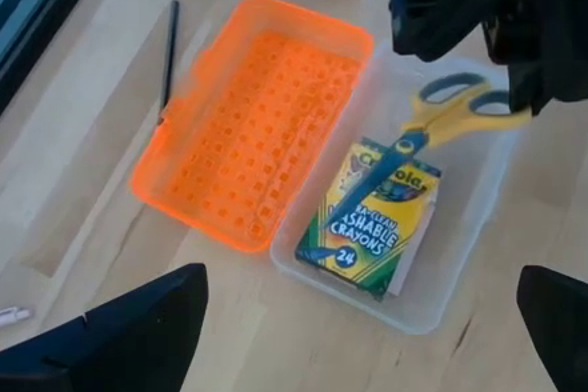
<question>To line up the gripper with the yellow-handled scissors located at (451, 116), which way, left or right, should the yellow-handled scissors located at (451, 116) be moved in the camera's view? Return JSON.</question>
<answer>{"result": "left"}</answer>
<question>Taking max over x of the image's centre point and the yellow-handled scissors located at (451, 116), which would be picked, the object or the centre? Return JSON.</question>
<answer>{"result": "the object"}</answer>
